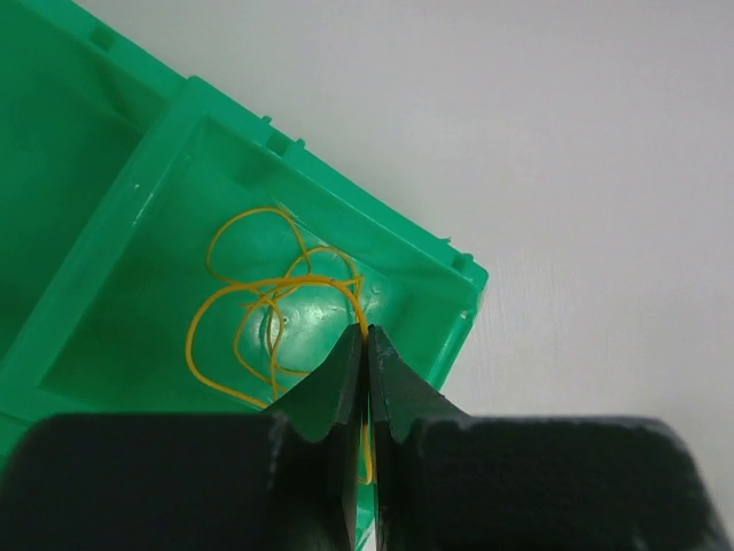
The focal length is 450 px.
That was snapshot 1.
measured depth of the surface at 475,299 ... 21.6 cm
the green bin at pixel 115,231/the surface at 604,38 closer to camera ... the green bin at pixel 115,231
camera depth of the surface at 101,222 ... 13.9 cm
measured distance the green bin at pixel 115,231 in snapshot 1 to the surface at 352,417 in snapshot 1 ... 10.6 cm
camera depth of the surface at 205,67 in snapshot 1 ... 22.4 cm
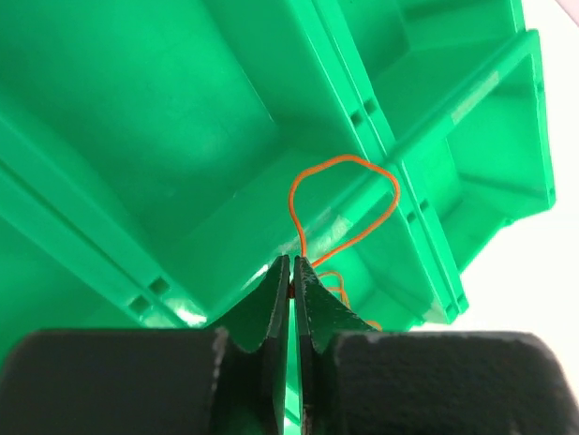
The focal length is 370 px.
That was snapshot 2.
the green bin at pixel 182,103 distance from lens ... 19.8 cm
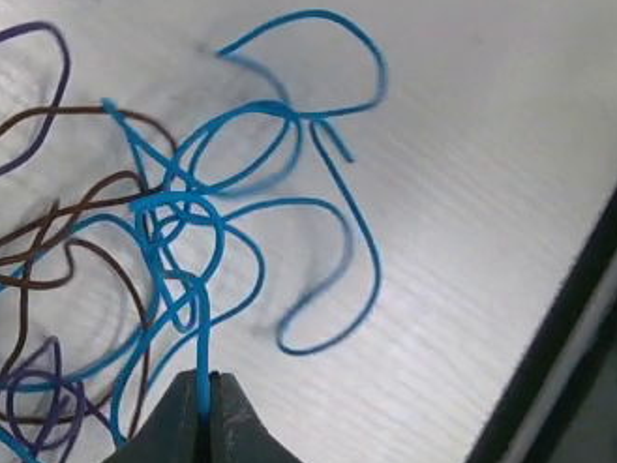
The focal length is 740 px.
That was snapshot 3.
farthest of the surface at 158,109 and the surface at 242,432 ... the surface at 158,109
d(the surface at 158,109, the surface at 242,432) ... 12.2 cm
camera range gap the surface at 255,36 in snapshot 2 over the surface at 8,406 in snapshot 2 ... 14.3 cm
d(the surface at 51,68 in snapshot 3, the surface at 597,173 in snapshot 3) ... 20.7 cm
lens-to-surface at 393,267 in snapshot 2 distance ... 25.1 cm
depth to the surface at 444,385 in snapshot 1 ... 28.3 cm
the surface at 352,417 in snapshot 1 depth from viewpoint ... 7.8 cm
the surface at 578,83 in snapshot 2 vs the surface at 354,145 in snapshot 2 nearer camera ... the surface at 354,145 in snapshot 2
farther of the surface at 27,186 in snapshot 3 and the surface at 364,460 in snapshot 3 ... the surface at 364,460 in snapshot 3
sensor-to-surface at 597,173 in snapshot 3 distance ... 29.7 cm
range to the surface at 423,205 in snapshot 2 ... 19.4 cm
